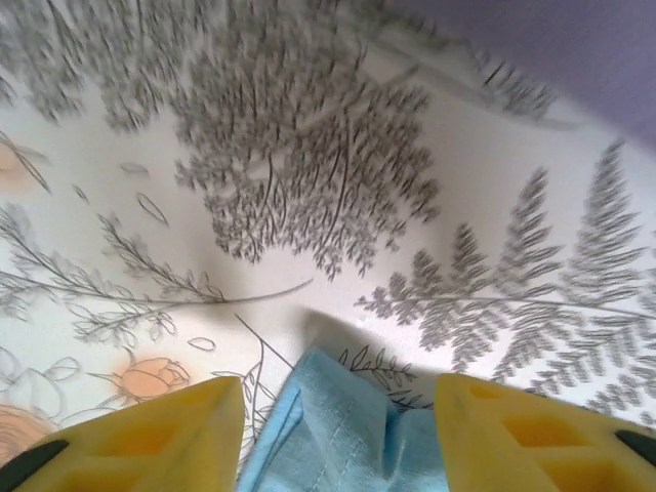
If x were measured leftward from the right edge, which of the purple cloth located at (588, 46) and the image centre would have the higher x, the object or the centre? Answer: The centre.
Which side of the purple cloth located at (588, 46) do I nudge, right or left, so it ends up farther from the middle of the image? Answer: Left.
